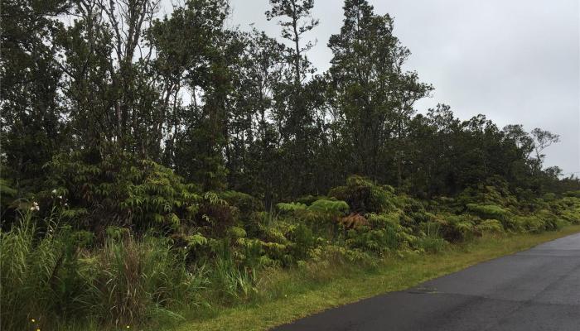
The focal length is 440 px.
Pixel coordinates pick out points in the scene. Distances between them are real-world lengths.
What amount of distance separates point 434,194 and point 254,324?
21365 mm

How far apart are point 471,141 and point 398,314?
2306 cm

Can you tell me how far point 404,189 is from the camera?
63.8 feet

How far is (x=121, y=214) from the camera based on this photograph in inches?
328

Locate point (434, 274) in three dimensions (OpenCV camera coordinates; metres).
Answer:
(3.22, 2.42, 9.69)

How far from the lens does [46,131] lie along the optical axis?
13.5 meters

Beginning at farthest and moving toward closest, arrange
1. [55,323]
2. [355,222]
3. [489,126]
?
[489,126], [355,222], [55,323]

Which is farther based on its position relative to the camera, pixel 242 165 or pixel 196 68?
pixel 242 165

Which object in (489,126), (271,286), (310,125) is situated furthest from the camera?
(489,126)

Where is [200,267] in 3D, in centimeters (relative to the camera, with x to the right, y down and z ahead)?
(-165, 188, 800)

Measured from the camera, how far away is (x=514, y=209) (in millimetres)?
22938

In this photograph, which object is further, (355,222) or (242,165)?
(242,165)

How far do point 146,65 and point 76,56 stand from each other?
1.78 metres

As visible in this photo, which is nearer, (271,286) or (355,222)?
(271,286)

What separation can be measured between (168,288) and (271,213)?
506cm

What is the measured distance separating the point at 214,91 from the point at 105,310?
9.29 metres

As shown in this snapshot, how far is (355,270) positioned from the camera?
9820 millimetres

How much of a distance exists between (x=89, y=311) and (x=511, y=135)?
36.2 metres

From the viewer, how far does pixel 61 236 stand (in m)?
6.44

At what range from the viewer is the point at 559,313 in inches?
239

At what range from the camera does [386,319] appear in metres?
6.10

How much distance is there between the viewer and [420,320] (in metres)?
5.98

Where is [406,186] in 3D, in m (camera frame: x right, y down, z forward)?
(5.03, 0.91, 18.80)
